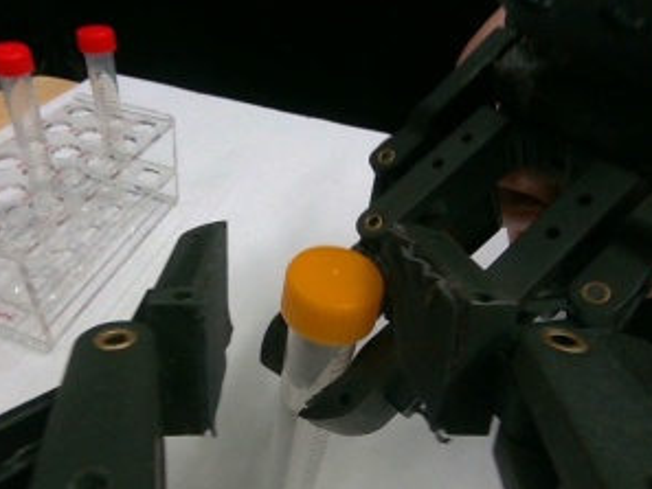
How much is the width of the smooth round orange cap near (332,294)? No need to be exact. Tell me briefly. Answer: Close to 20 millimeters.
